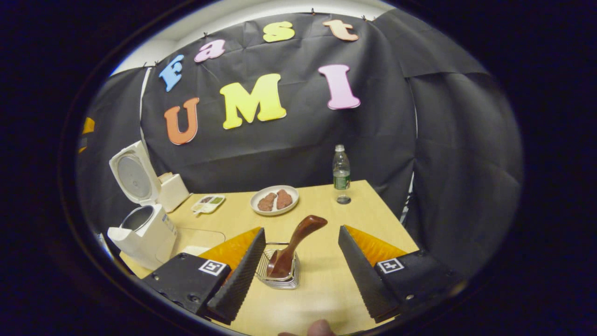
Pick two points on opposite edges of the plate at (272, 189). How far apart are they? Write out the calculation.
Real size: about 19.7 cm
Edges: (250, 205), (298, 195)
Apparent size = sqrt((298 - 250)^2 + (205 - 195)^2) = 49 px
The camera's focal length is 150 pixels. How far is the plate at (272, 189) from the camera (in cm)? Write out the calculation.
Depth = focal length * real size / apparent size = 150 * 19.7 / 49 = 60.3 cm
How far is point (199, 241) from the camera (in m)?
0.372
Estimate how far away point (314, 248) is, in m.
0.330
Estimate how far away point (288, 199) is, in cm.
56.6
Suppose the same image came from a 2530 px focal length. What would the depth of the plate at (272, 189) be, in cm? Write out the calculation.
Depth = focal length * real size / apparent size = 2530 * 19.7 / 49 = 1017.2 cm
